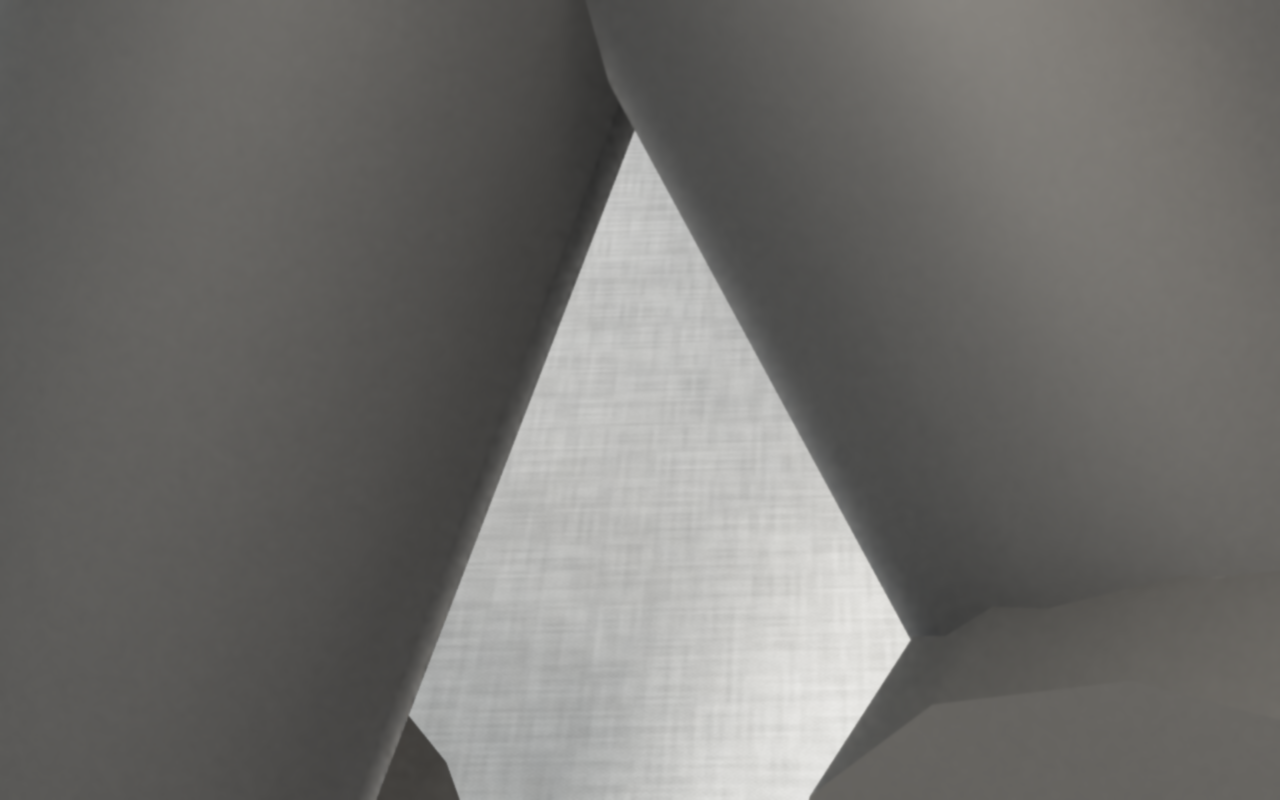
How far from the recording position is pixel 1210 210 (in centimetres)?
23.3

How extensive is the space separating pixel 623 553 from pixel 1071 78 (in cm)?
43.1

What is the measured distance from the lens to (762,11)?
0.23m

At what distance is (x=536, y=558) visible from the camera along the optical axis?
651mm

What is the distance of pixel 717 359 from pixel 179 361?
1.553 feet

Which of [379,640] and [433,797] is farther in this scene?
[433,797]

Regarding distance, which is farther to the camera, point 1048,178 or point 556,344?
point 556,344

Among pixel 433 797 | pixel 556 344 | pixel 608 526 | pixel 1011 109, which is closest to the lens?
pixel 1011 109

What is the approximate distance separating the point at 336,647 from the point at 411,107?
0.07 metres

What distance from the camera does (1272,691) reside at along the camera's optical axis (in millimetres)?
228

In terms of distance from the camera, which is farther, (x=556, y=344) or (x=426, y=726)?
(x=556, y=344)

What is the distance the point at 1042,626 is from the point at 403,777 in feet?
0.47

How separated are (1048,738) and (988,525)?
23 mm

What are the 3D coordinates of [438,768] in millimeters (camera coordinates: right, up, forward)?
(-31, -56, 370)

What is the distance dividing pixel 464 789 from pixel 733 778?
0.208 feet

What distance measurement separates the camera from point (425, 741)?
0.37 meters

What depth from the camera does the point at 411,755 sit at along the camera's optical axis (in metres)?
0.37

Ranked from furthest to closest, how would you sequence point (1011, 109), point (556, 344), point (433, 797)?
point (556, 344), point (433, 797), point (1011, 109)

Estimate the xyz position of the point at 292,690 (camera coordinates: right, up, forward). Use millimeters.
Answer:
(-41, -35, 291)

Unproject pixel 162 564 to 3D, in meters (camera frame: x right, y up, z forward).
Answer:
(-0.054, -0.019, 0.275)

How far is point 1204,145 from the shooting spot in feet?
0.76

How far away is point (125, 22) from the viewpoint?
0.25 meters

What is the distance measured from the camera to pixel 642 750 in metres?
0.58
